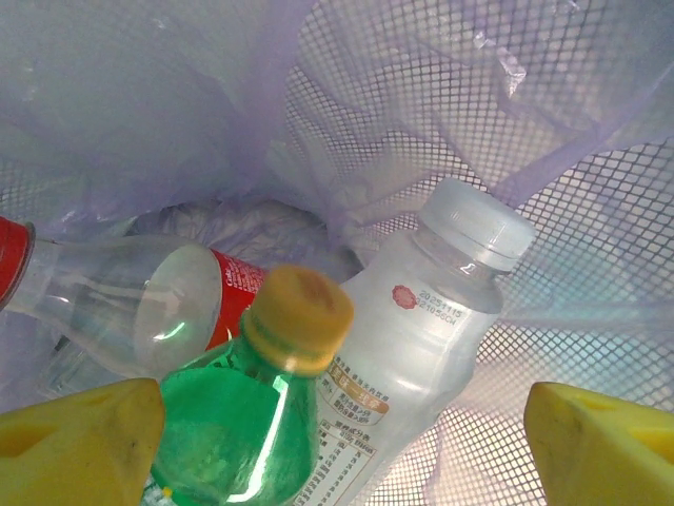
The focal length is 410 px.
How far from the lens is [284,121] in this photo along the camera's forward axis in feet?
1.043

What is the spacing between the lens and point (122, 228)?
0.914 ft

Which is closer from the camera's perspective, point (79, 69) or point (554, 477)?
point (554, 477)

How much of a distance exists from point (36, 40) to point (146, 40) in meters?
0.067

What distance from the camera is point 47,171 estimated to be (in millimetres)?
266

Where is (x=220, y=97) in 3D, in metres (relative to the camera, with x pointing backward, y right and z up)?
(-0.304, -0.087, 0.115)

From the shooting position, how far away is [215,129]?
0.987 feet

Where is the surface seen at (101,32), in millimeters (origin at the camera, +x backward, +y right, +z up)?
(-281, -163, 153)

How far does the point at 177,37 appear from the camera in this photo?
0.297 metres

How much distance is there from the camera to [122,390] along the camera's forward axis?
3.24 inches

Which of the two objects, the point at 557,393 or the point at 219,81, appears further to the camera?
the point at 219,81

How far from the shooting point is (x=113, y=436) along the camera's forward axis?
75 mm

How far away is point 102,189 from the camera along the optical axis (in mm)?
277

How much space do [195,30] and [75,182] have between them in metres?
0.141

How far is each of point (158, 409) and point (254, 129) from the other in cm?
25.3

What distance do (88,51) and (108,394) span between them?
28.6 centimetres

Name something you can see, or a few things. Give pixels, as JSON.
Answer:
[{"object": "white-labelled bottle", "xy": [421, 327]}, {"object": "green bottle", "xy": [232, 432]}]
